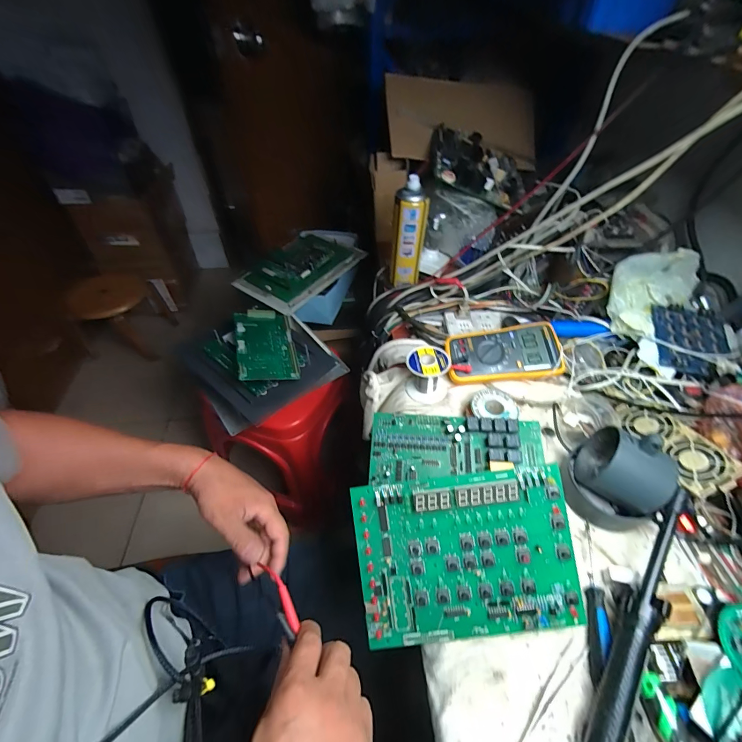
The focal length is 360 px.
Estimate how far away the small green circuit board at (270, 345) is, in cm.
78.7
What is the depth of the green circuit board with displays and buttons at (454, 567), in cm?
36.9
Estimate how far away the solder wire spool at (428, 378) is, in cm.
57.2
